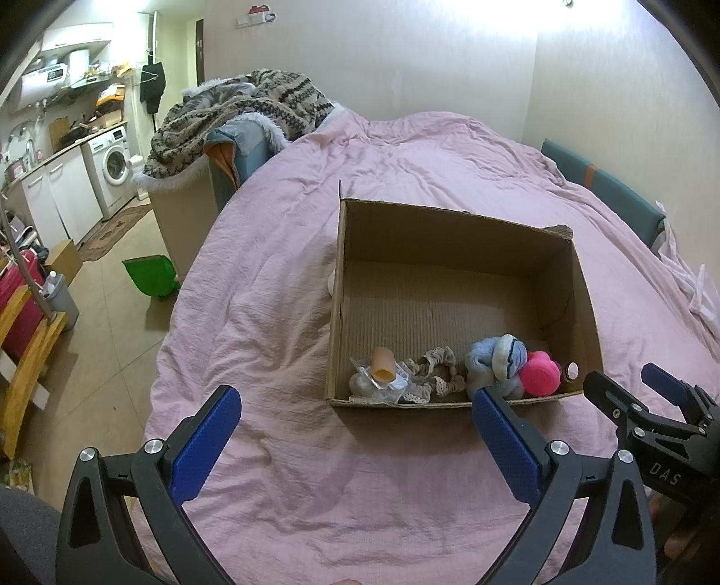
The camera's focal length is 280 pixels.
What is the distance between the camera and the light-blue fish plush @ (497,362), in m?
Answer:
0.236
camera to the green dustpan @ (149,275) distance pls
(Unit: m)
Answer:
0.898
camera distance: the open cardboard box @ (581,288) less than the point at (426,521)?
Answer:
no
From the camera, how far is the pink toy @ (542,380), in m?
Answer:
0.231
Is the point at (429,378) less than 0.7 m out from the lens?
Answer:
yes
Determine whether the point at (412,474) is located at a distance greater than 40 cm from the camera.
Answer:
no
